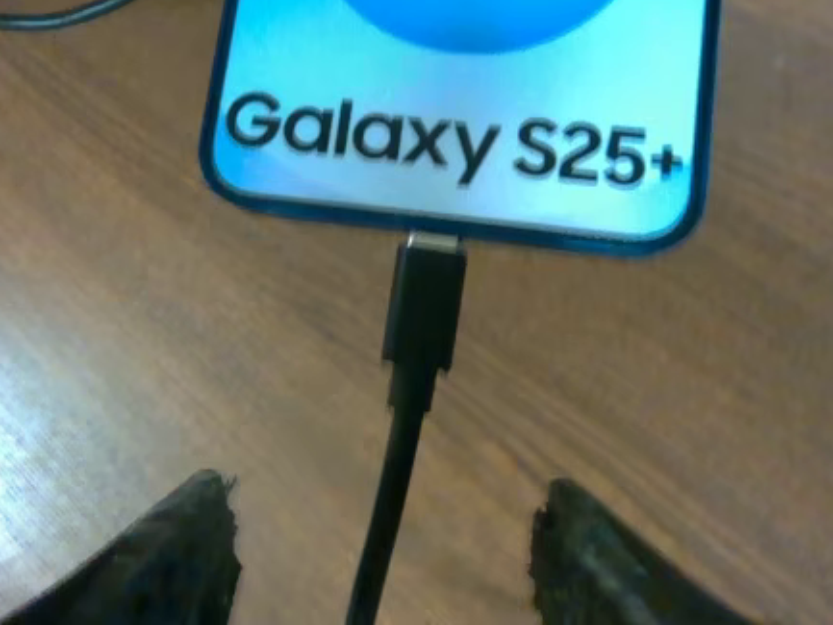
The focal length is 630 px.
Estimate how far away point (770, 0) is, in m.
0.334
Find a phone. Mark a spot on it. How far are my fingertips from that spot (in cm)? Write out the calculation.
Where the fingertips would meet: pixel (387, 506), depth ~ 9.5 cm
Phone: pixel (464, 77), depth ~ 9.2 cm
Ahead = object depth - fingertip depth = 9.2 - 9.5 = -0.3 cm
Right of the fingertips ~ 1.1 cm
Down from the fingertips ~ -6.4 cm
Total distance = sqrt(ahead**2 + right**2 + down**2) = sqrt((-0.3)**2 + 1.1**2 + (-6.4)**2) = 6.5 cm
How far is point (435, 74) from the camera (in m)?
0.093
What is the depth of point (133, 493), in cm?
28.6
